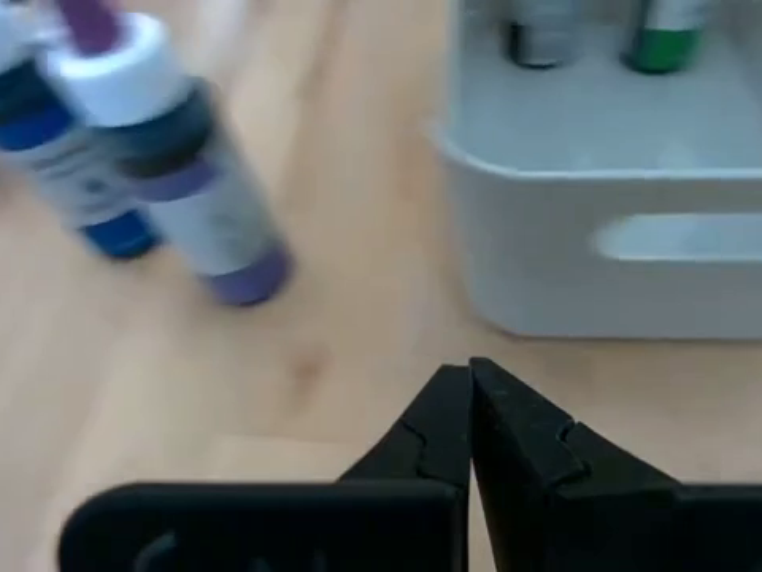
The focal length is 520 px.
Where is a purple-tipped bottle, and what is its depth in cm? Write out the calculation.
Location: (138, 100)
Opposite edges: (128, 174), (213, 113)
Span in pixels = sqrt((213 - 128)^2 + (174 - 113)^2) = 105 px
Real span: about 2.7 cm
Depth = focal length * real span / span in pixels = 520 * 2.7 / 105 = 13.4 cm
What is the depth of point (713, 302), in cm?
14.3
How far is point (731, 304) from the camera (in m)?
0.142
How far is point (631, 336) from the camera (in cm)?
16.5
